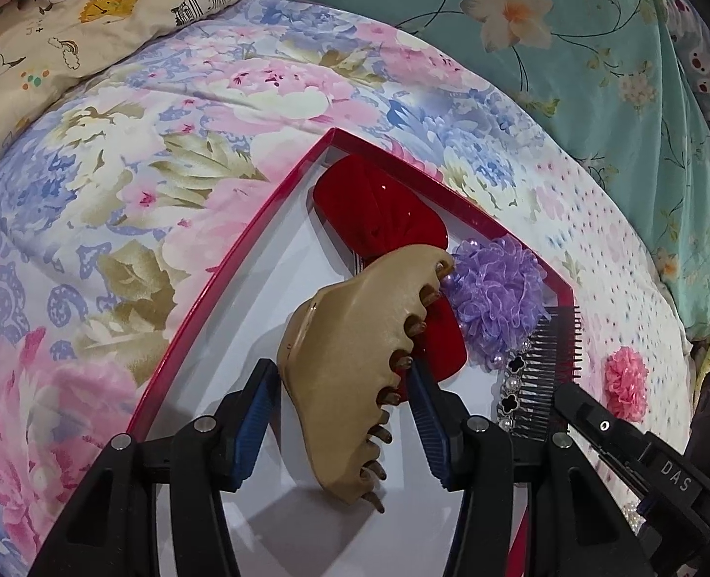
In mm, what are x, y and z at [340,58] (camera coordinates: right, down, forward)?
(-12, -228, 237)

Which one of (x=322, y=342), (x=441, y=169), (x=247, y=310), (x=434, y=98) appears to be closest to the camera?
(x=322, y=342)

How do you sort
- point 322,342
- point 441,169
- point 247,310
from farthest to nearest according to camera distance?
point 441,169 → point 247,310 → point 322,342

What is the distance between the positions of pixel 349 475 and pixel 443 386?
76 mm

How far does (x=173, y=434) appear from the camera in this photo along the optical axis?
0.10 metres

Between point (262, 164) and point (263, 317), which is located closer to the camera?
point (263, 317)

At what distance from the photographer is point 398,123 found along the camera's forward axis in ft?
0.74

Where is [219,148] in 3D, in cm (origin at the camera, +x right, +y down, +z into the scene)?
(-8.3, -8.7, 15.9)

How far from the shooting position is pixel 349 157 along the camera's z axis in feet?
0.52

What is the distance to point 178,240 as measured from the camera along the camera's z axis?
129 millimetres

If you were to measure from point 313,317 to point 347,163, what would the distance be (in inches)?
3.89

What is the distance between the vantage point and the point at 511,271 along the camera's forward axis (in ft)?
0.53

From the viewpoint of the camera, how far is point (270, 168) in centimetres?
16.6

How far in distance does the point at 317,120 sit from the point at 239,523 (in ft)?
0.81

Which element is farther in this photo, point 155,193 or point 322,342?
point 155,193

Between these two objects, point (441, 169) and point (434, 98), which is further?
point (434, 98)

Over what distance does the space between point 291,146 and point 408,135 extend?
0.10 meters

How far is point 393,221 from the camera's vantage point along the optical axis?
0.16 meters

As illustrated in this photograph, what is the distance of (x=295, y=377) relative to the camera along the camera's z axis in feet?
0.32

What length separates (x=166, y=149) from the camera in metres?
0.14

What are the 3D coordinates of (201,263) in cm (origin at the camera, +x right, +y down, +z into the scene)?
(-7.3, -1.2, 13.1)

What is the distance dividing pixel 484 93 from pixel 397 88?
0.10 m

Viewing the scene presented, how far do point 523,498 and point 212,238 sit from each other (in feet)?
0.78
